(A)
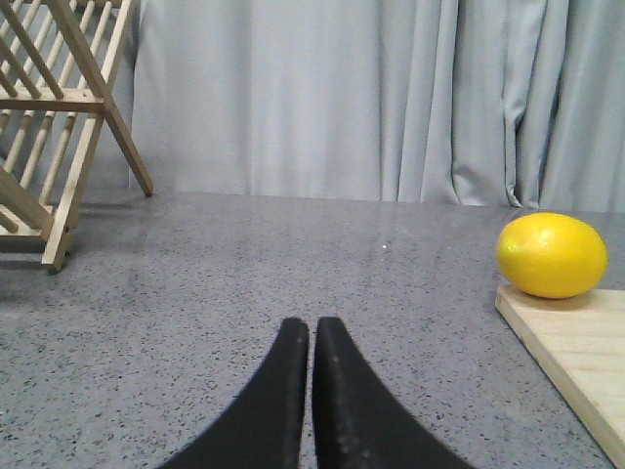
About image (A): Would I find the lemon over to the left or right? Right
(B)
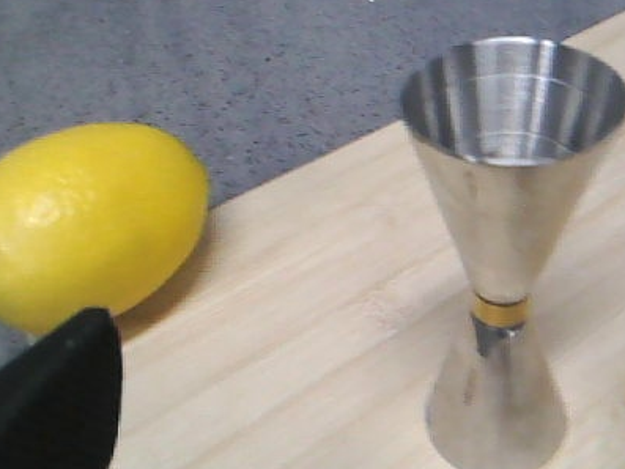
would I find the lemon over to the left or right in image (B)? Left
